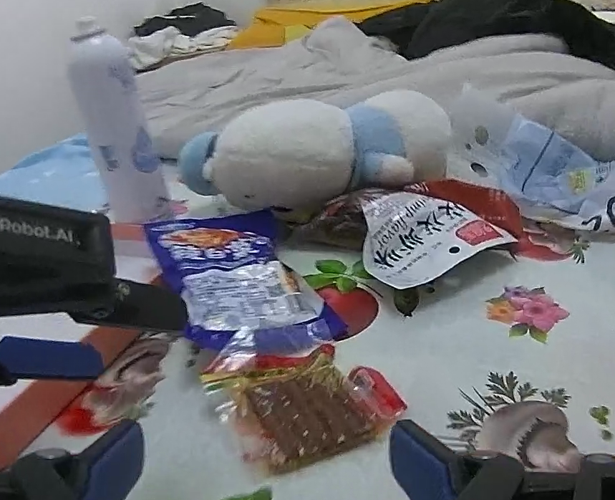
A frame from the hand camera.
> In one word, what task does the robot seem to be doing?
Grasping
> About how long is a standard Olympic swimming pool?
50 metres
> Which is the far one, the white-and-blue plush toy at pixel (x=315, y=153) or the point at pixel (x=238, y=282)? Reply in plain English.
I'd go with the white-and-blue plush toy.
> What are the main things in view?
Snack packets, a plush toy, a tall white can, a plastic bag and a robot gripper
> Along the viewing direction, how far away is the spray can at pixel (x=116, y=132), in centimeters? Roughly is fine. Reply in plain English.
Somewhere near 44 centimeters.
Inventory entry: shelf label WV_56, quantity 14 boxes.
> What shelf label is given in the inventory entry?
WV_56
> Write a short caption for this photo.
A robot gripper reaches over a table scattered with snack packets and a plush toy.
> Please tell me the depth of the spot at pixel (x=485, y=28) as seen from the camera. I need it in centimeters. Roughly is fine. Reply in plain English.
Roughly 77 centimeters from the viewpoint.
